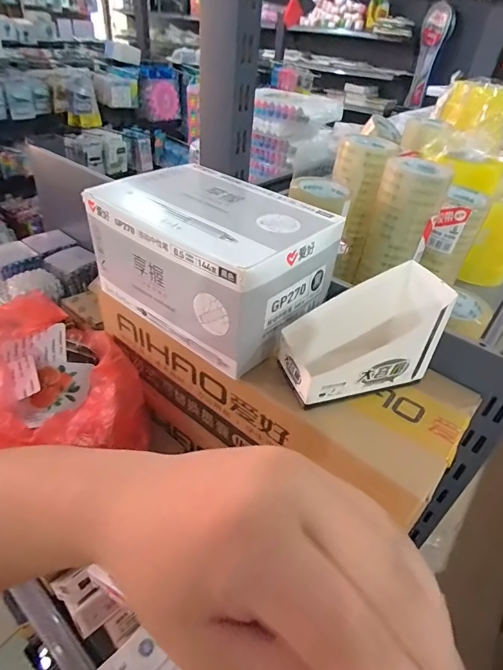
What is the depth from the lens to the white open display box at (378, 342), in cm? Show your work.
Opposite edges: (286, 376), (456, 296)
True size parallel to the image plane ≈ 17.2 cm
Size in the image = √((456 - 286)² + (376 - 296)²) = 188 px
Focal length ≈ 400 px
Distance from the camera = focal length · true size / size in the image = 400 · 17.2 / 188 = 36.6 cm
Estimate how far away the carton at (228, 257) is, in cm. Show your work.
Opposite edges: (82, 196), (330, 285)
True size parallel to the image plane ≈ 27.9 cm
Size in the image = √((330 - 82)² + (285 - 196)²) = 263 px
Distance from the camera = focal length · true size / size in the image = 400 · 27.9 / 263 = 42.4 cm
